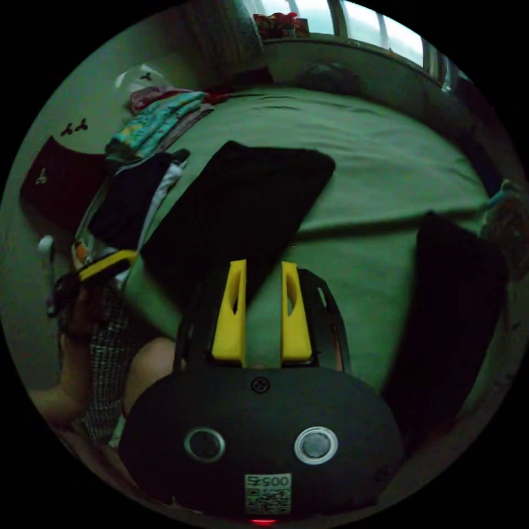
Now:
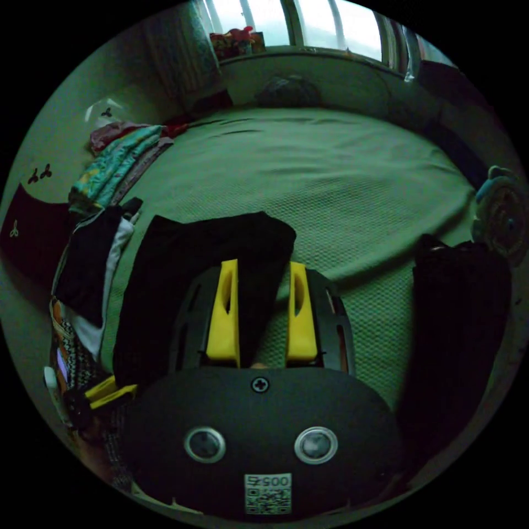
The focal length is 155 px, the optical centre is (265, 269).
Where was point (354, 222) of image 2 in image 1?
[373, 193]
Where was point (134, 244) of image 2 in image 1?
[179, 187]
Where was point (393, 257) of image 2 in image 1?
[401, 224]
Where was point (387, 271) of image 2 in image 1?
[394, 234]
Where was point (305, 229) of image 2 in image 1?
[332, 190]
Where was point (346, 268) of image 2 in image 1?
[361, 222]
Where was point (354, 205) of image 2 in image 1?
[375, 182]
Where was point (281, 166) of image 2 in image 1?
[318, 141]
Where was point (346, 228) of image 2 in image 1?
[366, 196]
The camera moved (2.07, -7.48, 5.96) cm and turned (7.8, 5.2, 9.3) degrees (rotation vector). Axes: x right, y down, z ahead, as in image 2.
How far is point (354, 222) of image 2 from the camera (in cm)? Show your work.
In image 1: (373, 193)
Lens distortion: too large to triangulate
Estimated depth ≈ 25.3 cm
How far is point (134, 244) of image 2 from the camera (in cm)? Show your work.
In image 1: (179, 187)
Lens distortion: too large to triangulate
Estimated depth ≈ 30.7 cm
